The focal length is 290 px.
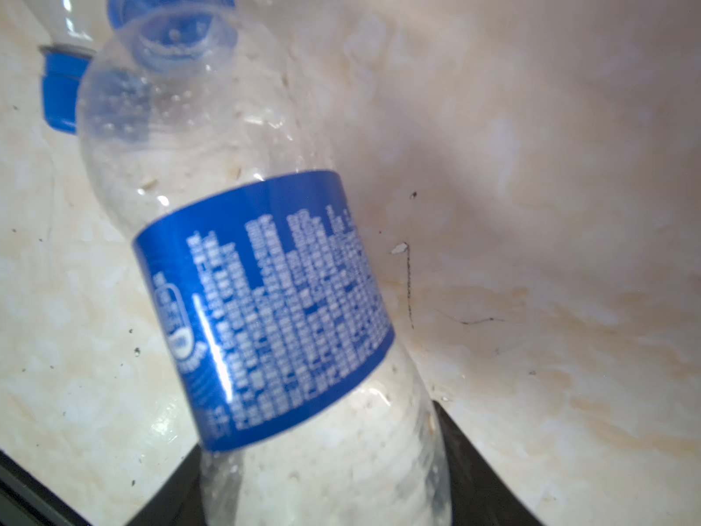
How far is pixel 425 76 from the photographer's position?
0.112 meters

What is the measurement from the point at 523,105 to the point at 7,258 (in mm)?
263

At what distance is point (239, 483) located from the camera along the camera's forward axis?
0.057 meters

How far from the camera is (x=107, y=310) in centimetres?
14.9

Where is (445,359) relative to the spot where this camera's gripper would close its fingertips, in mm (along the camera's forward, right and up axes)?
(35, 48, 8)

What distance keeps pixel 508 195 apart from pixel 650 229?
0.050 m

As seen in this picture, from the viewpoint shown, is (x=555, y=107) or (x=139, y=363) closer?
(x=555, y=107)

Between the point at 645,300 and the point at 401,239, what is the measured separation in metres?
0.092

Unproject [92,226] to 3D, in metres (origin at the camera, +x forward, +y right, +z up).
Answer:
(0.141, -0.132, 0.017)

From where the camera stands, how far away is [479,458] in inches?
2.83

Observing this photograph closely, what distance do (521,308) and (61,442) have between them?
26.0 cm

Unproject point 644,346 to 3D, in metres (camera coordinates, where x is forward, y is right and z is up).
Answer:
(0.121, 0.111, -0.029)

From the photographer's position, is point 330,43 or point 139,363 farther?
point 139,363

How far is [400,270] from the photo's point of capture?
0.127 metres

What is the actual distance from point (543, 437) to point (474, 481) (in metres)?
0.090

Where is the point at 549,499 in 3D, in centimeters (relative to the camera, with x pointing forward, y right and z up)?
(13.7, 8.5, -9.5)

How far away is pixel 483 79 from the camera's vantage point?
110 millimetres

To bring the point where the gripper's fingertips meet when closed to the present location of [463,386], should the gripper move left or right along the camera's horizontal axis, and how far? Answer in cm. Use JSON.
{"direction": "right", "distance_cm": 5.6}

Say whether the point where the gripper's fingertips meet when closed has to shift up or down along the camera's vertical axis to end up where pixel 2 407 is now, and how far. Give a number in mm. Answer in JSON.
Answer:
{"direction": "down", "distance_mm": 38}

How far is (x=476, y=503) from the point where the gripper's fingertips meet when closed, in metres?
0.046

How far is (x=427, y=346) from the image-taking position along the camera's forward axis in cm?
13.1

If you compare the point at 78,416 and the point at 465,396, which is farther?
the point at 78,416

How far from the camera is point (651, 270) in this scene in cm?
11.6

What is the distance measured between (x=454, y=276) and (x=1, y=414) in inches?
10.92

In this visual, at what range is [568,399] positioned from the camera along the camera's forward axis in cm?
12.8
